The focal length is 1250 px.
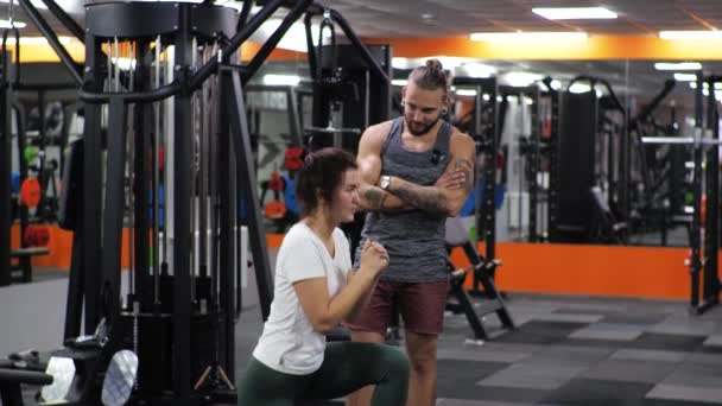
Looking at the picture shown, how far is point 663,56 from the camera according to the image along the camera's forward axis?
958 cm

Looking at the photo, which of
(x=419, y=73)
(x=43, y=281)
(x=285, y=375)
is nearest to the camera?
(x=285, y=375)

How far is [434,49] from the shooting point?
33.2 feet

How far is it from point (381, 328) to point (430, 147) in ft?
1.76

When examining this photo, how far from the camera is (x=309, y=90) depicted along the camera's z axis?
9625 mm

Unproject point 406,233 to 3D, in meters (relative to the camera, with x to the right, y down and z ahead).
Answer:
(0.13, 0.09, 3.56)

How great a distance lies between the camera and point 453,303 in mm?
8180

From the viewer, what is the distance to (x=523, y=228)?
9.89 m

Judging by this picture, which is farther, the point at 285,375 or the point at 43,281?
the point at 43,281

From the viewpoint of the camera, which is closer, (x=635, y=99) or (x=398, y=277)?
(x=398, y=277)

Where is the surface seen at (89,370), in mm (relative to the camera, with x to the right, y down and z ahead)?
(-924, 572, 4273)

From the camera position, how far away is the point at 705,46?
948 cm

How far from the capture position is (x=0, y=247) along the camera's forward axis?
259 inches

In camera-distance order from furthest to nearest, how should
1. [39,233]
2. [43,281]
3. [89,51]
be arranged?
[39,233] > [43,281] > [89,51]

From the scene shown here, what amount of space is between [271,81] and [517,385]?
463 cm

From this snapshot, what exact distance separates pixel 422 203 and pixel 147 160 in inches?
62.5

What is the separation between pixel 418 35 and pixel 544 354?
154 inches

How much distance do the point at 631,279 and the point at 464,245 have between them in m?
2.61

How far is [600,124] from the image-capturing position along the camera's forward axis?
32.4 ft

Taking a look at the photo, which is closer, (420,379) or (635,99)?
(420,379)

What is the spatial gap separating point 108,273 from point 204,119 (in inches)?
27.9

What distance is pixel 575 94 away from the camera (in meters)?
9.79

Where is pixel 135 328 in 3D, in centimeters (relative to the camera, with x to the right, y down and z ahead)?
(-84, 47, 470)
